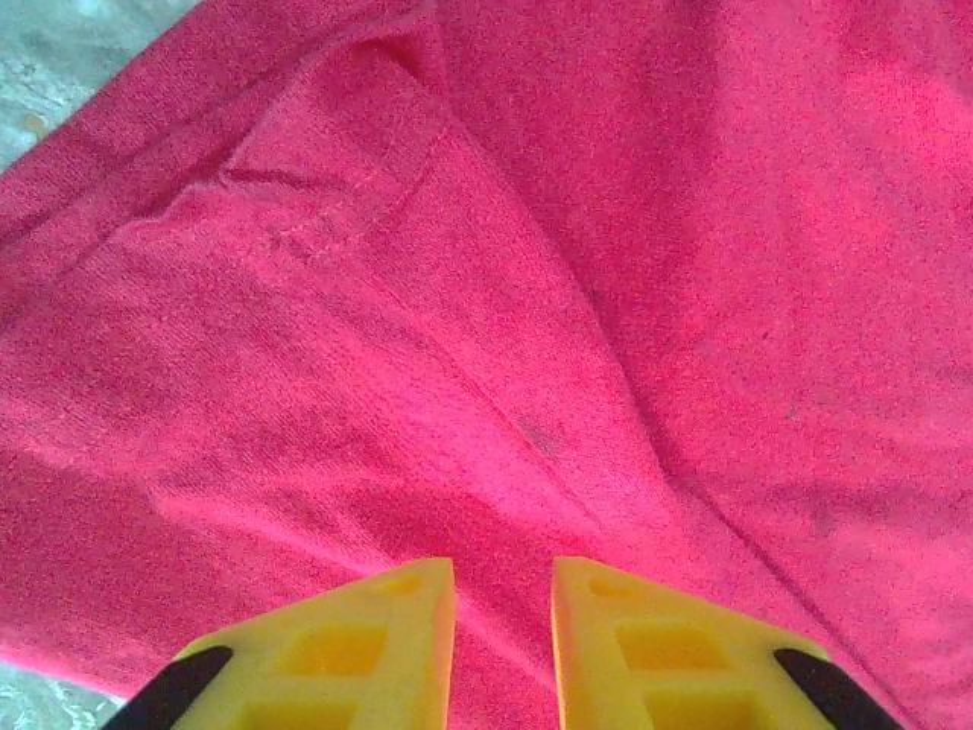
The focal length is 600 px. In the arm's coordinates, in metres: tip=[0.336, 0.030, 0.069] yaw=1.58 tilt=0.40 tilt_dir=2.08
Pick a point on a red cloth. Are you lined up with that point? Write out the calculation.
Red cloth: at (502, 288)
Going straight down, the gripper lands at: (423, 460)
Error right in the picture ≈ 0.016 m
Error up in the picture ≈ 0.041 m
Picture right, in the arm's axes = (cos(yaw), sin(yaw)) = (cos(1.58), sin(1.58)) = (-0.009, 1.000)
Picture up, in the arm's axes = (-sin(yaw), cos(yaw)) = (-1.000, -0.009)
Move = error right × picture right + error up × picture up = 0.016 × (-0.009, 1.000) + 0.041 × (-1.000, -0.009) = (-0.041, 0.016) m
New position = tip + move = (0.336, 0.030) + (-0.041, 0.016) = (0.295, 0.046) m
Distance to move = √((-0.041)² + 0.016²) = 0.044 m
Lined up (within 0.02 m)? 0.044 ≥ 0.02, so no
